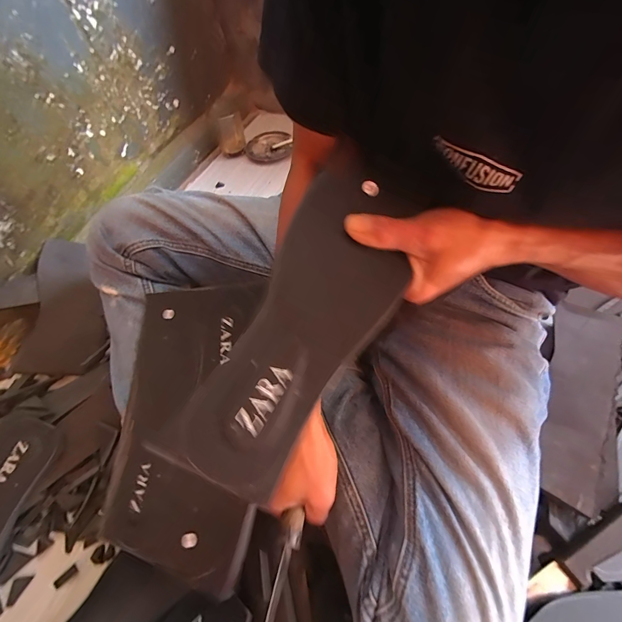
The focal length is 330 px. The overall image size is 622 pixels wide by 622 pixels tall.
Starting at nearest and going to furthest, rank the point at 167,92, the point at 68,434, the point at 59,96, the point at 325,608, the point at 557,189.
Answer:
the point at 557,189 → the point at 325,608 → the point at 68,434 → the point at 59,96 → the point at 167,92

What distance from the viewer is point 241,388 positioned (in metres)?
0.216

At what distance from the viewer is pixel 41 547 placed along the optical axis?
0.385 metres

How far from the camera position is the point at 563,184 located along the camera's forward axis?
0.601 ft

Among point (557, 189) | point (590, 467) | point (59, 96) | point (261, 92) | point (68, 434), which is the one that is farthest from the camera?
point (261, 92)

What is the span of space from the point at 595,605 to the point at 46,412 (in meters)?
0.647

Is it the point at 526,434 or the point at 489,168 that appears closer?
the point at 489,168

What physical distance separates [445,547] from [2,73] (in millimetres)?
771

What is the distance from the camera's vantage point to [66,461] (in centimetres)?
40.7

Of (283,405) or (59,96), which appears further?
(59,96)

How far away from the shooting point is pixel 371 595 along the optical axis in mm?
253

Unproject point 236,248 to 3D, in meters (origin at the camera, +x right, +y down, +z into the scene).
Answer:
(-0.095, -0.080, 0.420)

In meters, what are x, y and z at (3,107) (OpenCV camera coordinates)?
(-0.448, -0.296, 0.476)

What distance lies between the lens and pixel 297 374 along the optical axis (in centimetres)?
22.0

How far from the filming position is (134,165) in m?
0.689

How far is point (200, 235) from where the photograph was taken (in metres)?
0.416

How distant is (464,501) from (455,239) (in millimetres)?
212

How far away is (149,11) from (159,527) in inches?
33.17

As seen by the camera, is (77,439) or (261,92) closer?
(77,439)

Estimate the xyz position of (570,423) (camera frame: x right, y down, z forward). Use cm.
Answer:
(29.7, 12.8, 37.5)

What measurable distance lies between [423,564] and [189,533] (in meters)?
0.197

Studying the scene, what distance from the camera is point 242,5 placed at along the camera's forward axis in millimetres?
694

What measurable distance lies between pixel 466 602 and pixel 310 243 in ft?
0.919
